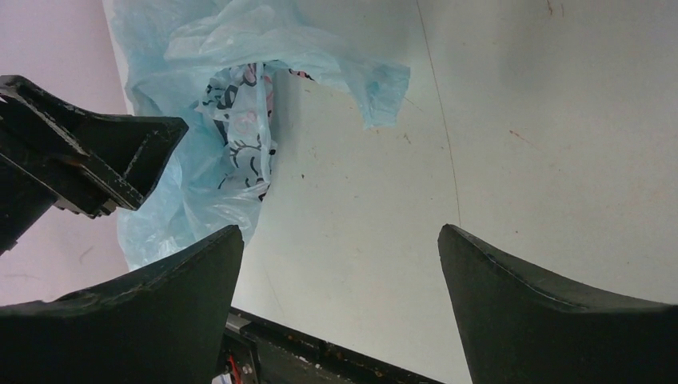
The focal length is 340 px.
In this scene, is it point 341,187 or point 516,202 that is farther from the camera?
point 341,187

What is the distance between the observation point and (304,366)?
38.5 centimetres

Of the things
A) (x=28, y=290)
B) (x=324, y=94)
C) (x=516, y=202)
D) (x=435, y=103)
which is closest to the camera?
(x=516, y=202)

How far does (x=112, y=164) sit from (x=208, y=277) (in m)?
0.167

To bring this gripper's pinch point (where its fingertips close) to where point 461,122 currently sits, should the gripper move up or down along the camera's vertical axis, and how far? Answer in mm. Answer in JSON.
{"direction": "up", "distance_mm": 60}

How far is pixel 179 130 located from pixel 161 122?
0.016 metres

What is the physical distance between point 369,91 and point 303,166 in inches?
5.95

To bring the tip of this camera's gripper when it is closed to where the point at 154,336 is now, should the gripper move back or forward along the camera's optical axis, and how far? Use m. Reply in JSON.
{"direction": "back", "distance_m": 0.069}

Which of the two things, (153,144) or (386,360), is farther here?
(386,360)

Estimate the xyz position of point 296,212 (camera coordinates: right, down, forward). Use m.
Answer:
(-0.046, 0.019, 0.346)

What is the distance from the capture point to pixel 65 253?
64.8cm

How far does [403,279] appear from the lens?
266 mm

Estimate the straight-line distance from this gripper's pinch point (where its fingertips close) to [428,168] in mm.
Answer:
106

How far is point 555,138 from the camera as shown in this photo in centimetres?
17.6

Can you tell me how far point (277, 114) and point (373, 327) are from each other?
8.58 inches

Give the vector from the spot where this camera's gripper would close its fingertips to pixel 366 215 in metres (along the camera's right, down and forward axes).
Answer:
(0.020, 0.001, 0.129)

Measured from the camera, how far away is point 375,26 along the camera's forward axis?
0.239 m

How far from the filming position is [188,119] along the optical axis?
0.985ft

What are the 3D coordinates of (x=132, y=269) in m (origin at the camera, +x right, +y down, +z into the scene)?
(-0.194, 0.070, 0.316)

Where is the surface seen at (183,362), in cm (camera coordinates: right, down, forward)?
(-4.4, 4.7, 9.5)

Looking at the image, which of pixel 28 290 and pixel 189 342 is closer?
pixel 189 342

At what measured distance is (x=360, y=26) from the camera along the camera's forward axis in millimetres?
248

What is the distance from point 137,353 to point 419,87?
206mm

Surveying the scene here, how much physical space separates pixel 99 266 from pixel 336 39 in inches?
28.87

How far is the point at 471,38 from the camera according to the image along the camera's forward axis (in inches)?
7.70

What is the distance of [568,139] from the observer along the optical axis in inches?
6.76

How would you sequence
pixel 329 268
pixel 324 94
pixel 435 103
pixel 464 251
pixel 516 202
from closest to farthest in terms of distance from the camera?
1. pixel 464 251
2. pixel 516 202
3. pixel 435 103
4. pixel 324 94
5. pixel 329 268
